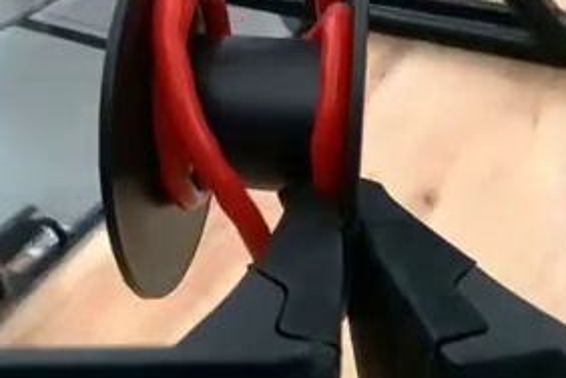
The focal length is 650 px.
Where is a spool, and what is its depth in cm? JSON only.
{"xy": [265, 89], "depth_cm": 11.6}
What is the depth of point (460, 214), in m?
0.414
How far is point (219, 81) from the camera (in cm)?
11.9
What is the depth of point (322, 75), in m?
0.109
